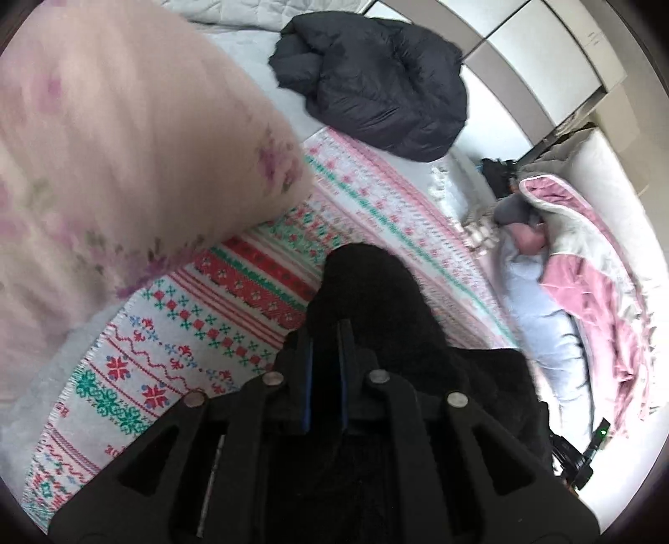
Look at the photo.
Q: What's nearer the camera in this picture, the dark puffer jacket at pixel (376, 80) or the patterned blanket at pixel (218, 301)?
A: the patterned blanket
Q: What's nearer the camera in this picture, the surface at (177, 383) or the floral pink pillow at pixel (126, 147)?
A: the floral pink pillow at pixel (126, 147)
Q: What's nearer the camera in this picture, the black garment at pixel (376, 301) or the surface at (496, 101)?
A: the black garment at pixel (376, 301)
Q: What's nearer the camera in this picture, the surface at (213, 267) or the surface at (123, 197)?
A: the surface at (123, 197)
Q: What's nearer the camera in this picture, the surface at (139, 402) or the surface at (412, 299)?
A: the surface at (139, 402)
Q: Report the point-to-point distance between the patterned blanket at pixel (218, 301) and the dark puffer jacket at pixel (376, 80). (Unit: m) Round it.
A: 0.36 m
